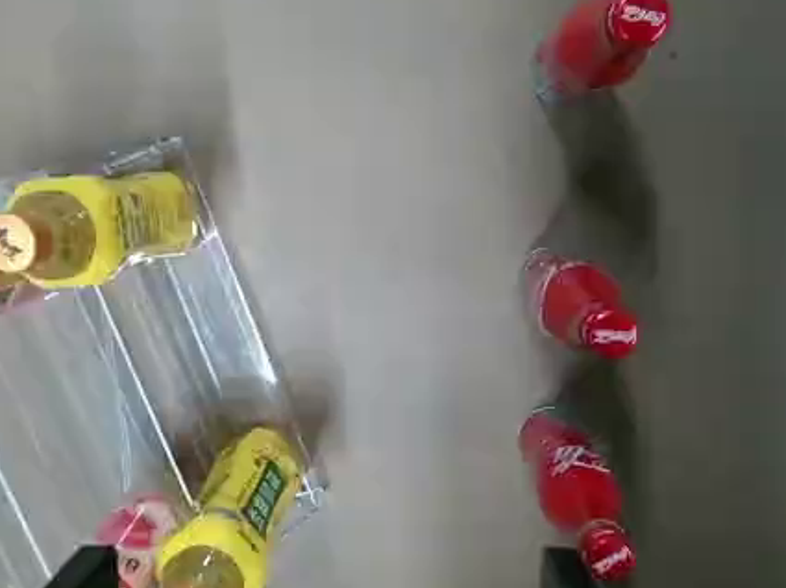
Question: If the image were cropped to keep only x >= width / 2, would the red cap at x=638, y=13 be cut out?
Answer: no

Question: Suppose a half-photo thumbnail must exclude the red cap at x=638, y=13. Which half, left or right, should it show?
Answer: left

